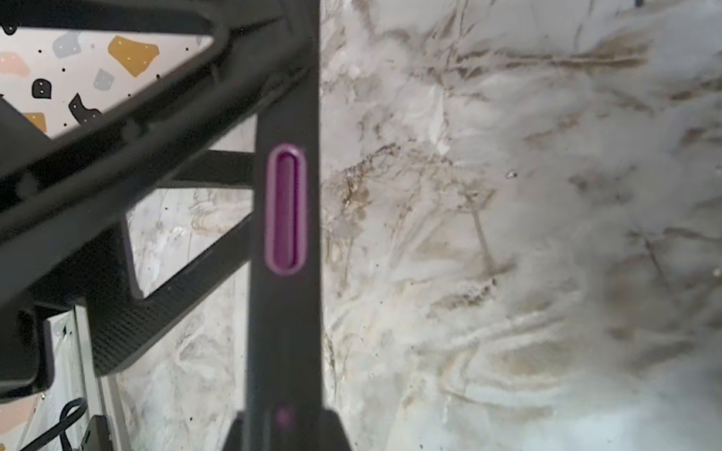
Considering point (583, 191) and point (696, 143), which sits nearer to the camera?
point (696, 143)

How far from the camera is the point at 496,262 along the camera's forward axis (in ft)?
0.664

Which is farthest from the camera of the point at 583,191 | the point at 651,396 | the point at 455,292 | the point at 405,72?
the point at 405,72

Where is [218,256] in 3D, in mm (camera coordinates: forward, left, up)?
(148, 42, -8)

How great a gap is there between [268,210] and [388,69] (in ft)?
0.701

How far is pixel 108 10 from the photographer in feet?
0.244

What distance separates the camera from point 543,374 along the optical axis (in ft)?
0.600

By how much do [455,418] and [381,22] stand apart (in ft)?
0.620

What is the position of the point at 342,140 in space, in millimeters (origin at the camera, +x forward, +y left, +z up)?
(287, 12, 45)

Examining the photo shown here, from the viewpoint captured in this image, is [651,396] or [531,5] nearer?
[651,396]

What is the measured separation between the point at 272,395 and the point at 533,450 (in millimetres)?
136

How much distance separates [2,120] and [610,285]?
0.583 ft

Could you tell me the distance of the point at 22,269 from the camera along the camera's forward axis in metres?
0.066

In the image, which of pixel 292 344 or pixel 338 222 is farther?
pixel 338 222

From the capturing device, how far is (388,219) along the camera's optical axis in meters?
0.247

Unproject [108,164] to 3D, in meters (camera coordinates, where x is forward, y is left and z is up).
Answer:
(0.066, 0.035, 0.008)

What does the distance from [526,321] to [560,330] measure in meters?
0.012

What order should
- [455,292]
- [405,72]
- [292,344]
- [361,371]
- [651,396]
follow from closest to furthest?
[292,344], [651,396], [455,292], [361,371], [405,72]

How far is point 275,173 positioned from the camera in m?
0.075

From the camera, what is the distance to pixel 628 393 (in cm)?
16.5

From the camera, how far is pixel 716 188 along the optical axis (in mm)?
158

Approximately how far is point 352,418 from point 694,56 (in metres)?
0.176

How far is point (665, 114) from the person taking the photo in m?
0.171
